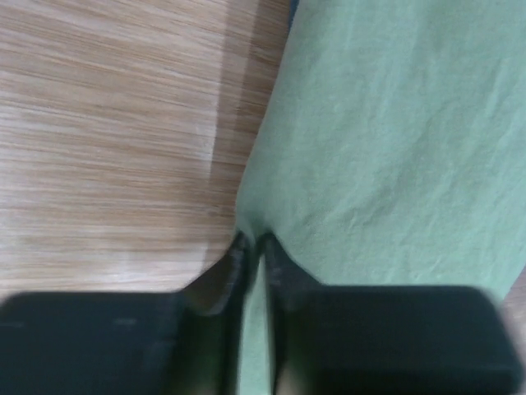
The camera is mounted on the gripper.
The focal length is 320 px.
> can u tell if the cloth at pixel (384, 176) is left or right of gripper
Right.
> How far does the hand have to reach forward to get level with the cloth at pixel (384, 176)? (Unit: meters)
0.035 m.
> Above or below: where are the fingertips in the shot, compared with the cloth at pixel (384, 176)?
Below.
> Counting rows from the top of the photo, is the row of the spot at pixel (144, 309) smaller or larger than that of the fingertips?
Larger.
